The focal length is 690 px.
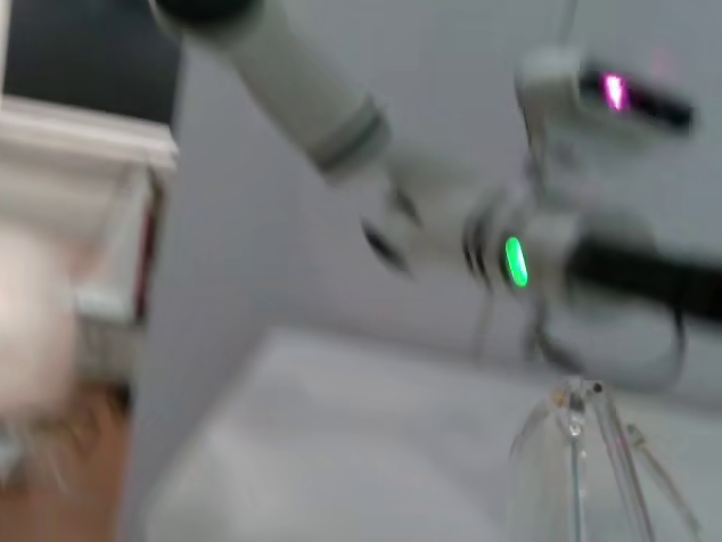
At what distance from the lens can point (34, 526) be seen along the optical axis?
143.0cm

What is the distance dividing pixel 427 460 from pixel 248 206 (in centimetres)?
33.9

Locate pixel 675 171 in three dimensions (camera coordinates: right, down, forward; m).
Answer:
(0.307, -0.097, 0.676)

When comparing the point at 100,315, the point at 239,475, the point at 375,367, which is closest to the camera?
the point at 239,475

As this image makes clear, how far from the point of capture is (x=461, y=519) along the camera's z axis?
17.75 inches

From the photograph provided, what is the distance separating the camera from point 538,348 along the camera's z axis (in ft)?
2.40

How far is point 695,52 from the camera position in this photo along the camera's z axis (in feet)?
2.12

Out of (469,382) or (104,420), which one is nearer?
(469,382)

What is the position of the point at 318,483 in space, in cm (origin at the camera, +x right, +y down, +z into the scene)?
(-2.9, 14.3, 46.5)

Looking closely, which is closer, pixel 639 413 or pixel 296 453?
pixel 296 453

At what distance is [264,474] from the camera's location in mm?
464

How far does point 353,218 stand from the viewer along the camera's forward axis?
2.359 ft

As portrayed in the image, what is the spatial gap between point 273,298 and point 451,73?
29.8 cm

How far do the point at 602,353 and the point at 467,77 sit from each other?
0.32m

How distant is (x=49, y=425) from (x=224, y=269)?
4.177 ft

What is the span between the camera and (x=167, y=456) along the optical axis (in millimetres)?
813

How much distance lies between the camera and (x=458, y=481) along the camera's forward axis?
1.646 ft
